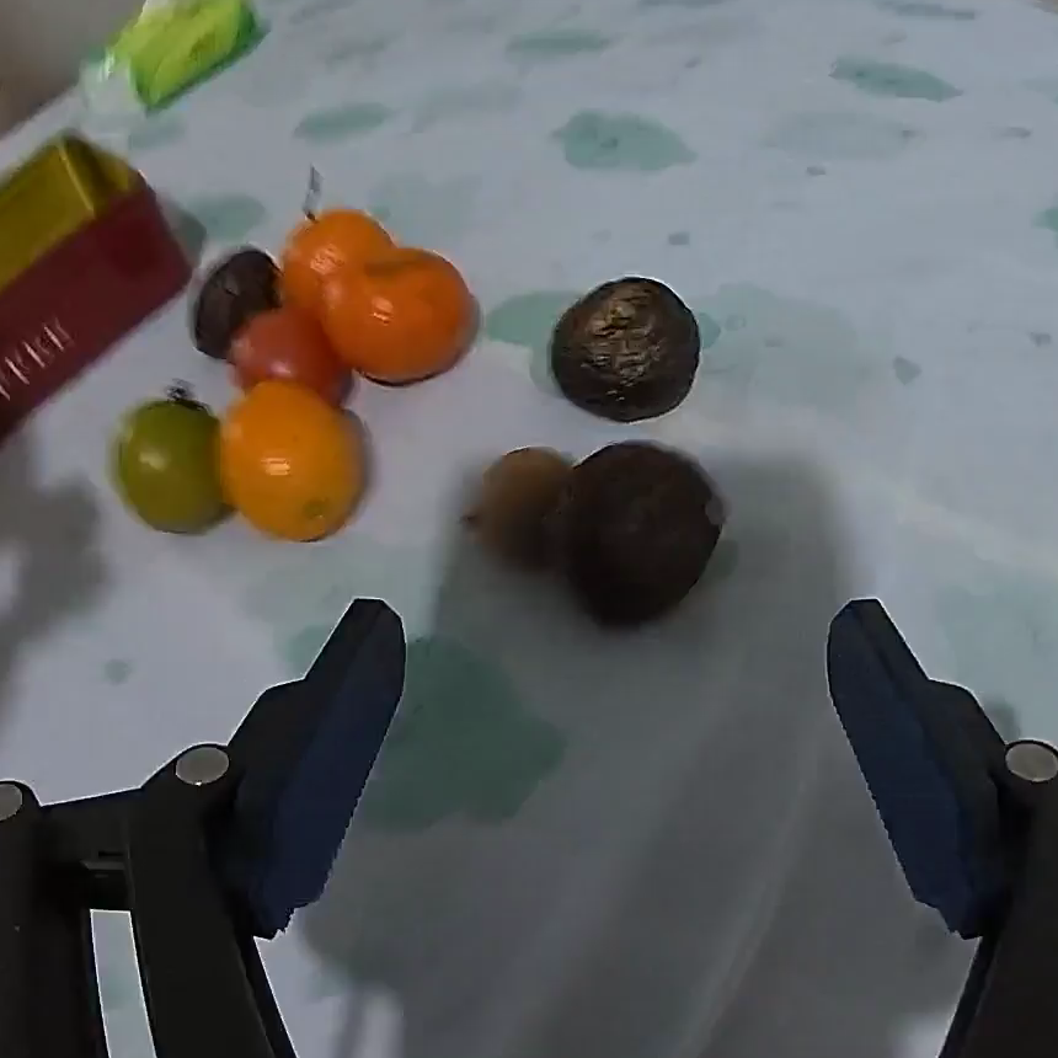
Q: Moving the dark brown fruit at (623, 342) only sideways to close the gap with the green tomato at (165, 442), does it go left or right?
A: Left
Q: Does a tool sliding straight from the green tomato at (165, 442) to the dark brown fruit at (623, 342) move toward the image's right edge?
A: Yes
